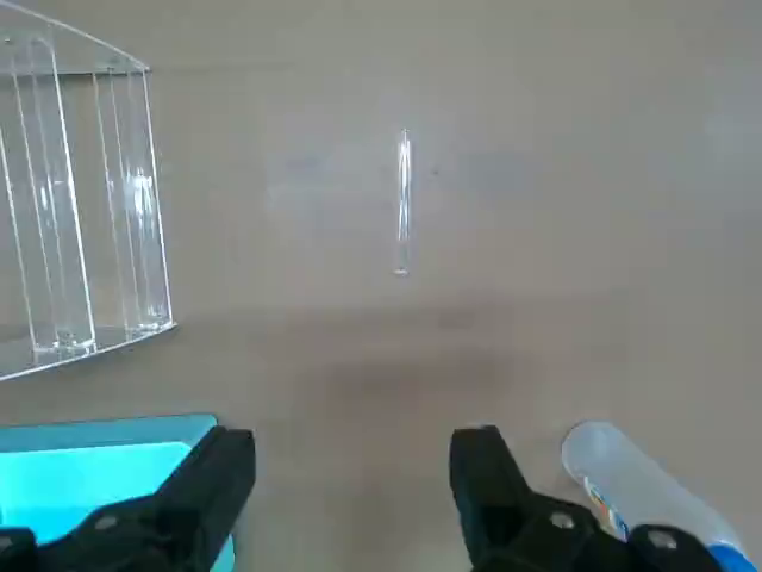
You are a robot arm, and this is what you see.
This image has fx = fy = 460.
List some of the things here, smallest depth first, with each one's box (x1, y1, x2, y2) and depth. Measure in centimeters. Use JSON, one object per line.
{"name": "clear plastic bottle", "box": [562, 421, 756, 572], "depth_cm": 47.0}
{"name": "clear glass tube", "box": [93, 70, 171, 332], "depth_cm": 54.5}
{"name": "clear glass tube", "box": [0, 37, 94, 352], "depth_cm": 54.8}
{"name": "turquoise plastic tray", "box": [0, 415, 235, 572], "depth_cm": 55.3}
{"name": "clear glass tube", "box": [394, 130, 412, 275], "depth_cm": 55.9}
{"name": "clear acrylic rack", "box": [0, 0, 174, 380], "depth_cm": 56.9}

